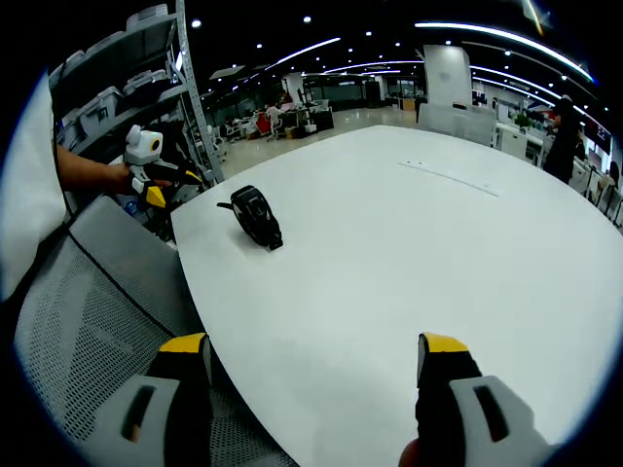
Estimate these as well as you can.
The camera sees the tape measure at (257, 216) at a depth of 0.300 meters.
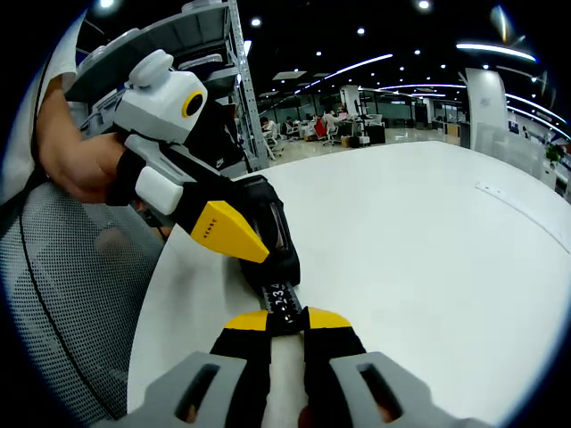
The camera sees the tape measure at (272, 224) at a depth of 0.130 meters.
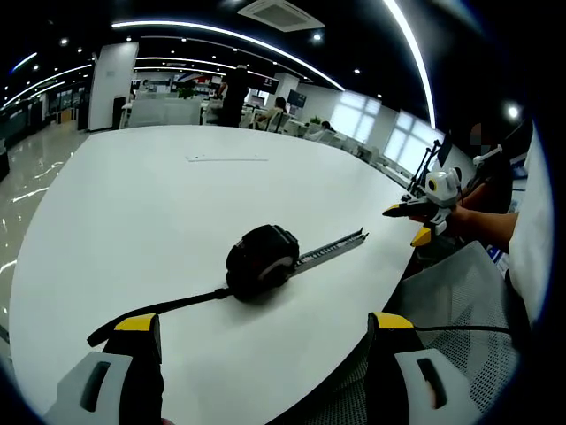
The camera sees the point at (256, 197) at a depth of 0.428 meters.
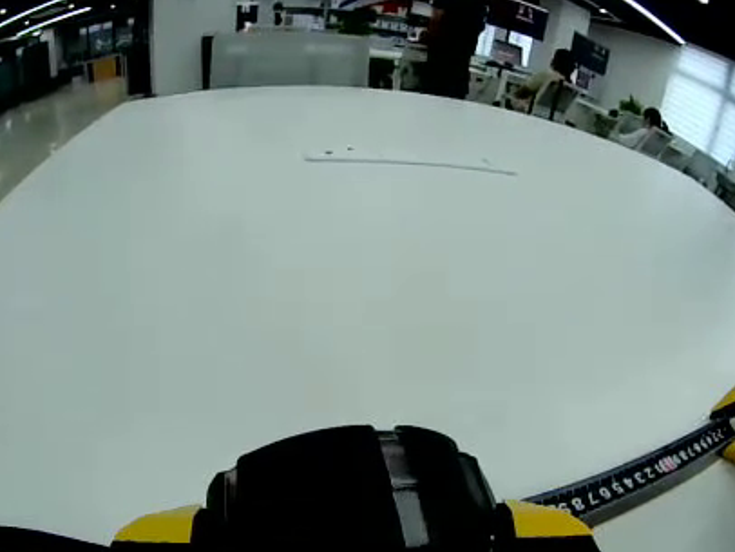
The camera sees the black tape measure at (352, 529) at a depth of 0.067 meters.
